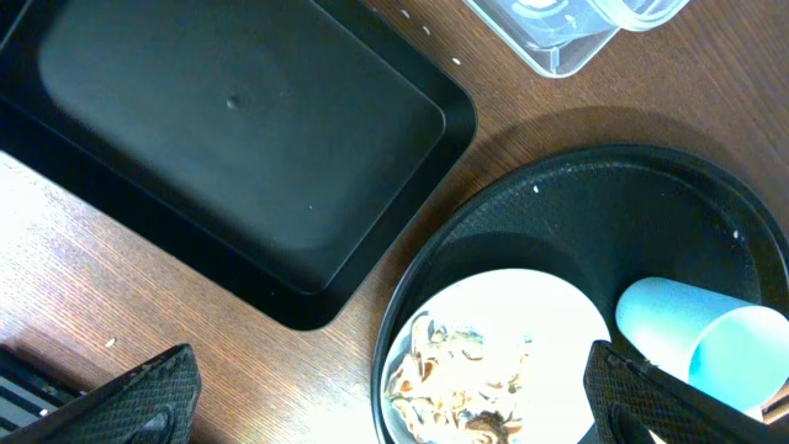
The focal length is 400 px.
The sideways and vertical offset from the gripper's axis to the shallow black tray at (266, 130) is 3.4 inches left and 0.4 inches up.
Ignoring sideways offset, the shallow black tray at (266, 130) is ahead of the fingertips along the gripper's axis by 7.9 inches.
